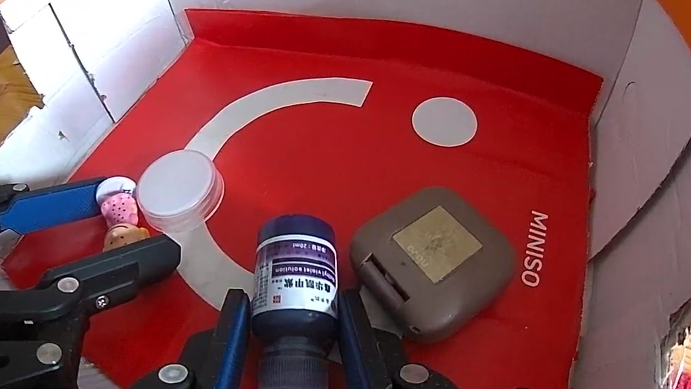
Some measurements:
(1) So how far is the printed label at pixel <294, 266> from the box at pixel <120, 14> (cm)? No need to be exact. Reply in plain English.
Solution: My estimate is 20 centimetres.
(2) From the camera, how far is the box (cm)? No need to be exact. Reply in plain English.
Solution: Estimated at 20 centimetres.
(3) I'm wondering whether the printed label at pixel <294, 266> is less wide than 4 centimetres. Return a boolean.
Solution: true
